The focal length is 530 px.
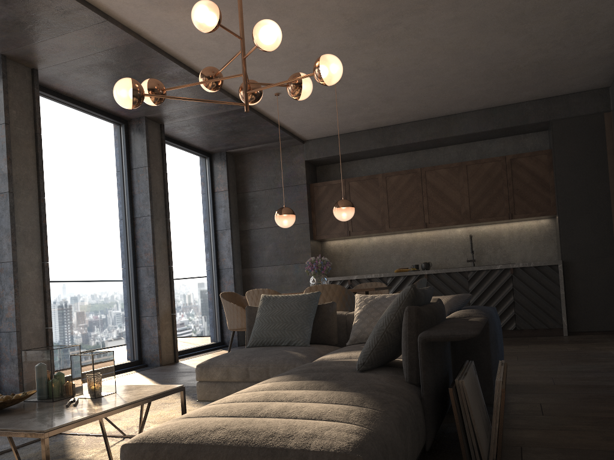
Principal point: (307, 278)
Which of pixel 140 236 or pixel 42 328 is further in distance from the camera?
pixel 140 236

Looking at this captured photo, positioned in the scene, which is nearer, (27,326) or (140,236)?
(27,326)

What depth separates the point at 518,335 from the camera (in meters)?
6.86

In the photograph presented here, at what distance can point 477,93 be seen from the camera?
649 centimetres

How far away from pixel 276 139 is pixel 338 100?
60.7 inches

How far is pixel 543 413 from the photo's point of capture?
3.01 meters

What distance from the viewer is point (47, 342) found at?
4.84 metres

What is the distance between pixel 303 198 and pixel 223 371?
4848 mm

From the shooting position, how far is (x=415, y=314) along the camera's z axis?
236 centimetres

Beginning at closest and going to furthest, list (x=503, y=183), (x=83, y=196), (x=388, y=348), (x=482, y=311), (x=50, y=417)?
(x=50, y=417) → (x=388, y=348) → (x=482, y=311) → (x=83, y=196) → (x=503, y=183)

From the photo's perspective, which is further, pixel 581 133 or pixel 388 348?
pixel 581 133

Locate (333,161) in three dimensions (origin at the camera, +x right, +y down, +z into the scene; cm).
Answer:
(40, -181, 820)

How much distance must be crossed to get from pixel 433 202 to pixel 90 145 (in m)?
4.50

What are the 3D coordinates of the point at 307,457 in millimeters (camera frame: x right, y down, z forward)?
(1, 510, 1509)

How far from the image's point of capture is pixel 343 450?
4.90 ft

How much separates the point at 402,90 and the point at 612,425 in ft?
15.2

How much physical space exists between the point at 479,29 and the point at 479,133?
2.52m

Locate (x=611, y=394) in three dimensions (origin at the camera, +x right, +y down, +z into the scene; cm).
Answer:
(193, 74, 337)

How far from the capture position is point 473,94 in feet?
21.4

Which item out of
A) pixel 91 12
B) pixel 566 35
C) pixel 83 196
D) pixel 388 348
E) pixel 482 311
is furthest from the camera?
pixel 83 196

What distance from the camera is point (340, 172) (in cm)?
833

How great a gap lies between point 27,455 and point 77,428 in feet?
1.73

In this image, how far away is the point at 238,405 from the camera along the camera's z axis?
1.95 meters
